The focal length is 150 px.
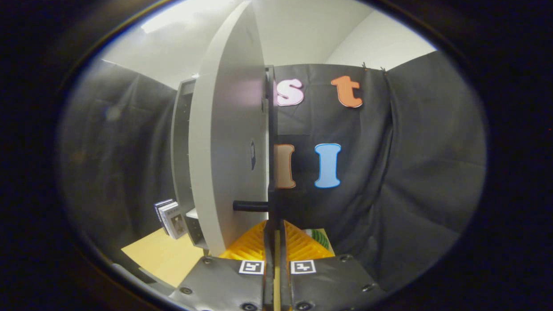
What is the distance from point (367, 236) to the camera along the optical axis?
75.2 centimetres

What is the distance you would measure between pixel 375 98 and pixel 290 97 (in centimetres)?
53.7

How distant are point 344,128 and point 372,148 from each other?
21.3 centimetres

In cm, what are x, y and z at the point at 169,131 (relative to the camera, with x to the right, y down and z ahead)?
(-88.8, -24.0, 96.6)

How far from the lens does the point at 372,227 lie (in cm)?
73.9

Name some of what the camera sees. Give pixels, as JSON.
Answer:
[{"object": "tan table", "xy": [163, 257]}]

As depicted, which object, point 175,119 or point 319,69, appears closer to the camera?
point 175,119

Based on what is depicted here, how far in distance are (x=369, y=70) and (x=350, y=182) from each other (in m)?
0.878

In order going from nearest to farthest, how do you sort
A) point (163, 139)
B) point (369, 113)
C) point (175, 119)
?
point (175, 119), point (369, 113), point (163, 139)

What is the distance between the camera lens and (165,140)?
0.924 m

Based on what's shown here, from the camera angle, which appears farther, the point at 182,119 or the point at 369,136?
the point at 369,136

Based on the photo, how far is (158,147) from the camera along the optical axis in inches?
33.77

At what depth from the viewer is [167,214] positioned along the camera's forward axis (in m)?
0.581

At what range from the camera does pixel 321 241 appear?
57.2 cm

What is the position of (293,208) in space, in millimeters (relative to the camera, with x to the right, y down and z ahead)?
(110, 385, 867)

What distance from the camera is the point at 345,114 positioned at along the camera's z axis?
0.757 metres

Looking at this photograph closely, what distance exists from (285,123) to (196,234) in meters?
0.834

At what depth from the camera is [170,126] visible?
0.971m
